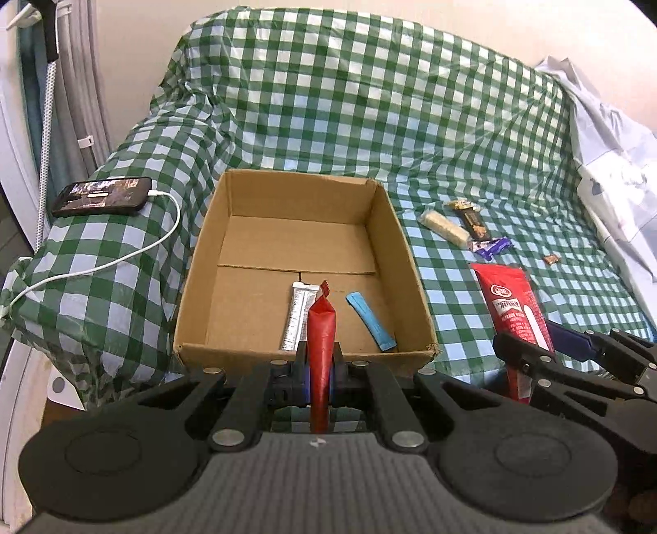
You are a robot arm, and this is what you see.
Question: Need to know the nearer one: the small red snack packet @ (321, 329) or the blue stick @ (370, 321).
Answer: The small red snack packet, I think.

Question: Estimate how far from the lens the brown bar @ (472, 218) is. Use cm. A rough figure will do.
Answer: Roughly 66 cm.

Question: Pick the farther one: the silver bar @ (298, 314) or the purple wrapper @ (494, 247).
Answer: Looks like the purple wrapper.

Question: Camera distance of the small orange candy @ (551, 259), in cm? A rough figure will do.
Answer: Depth: 63 cm.

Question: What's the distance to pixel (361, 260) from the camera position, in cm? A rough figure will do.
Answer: About 51 cm.

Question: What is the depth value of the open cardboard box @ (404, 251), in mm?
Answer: I'd estimate 406 mm.

